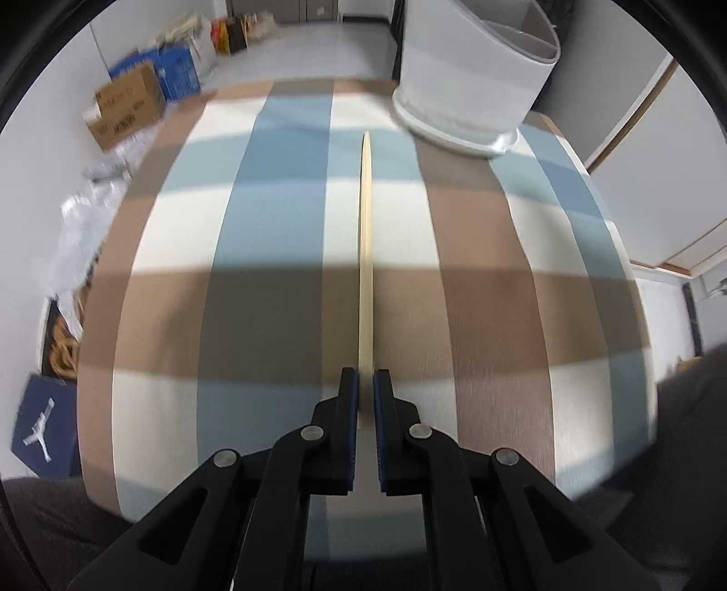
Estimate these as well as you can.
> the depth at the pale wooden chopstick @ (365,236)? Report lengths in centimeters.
approx. 16.0 centimeters
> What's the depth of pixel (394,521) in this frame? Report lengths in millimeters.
approx. 113 millimeters
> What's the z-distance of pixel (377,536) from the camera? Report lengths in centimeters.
approx. 11.0 centimeters
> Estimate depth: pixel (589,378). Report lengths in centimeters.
approx. 14.7 centimeters
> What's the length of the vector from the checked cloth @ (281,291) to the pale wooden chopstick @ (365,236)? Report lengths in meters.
approx. 0.058 meters
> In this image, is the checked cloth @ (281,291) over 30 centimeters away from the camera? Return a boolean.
false
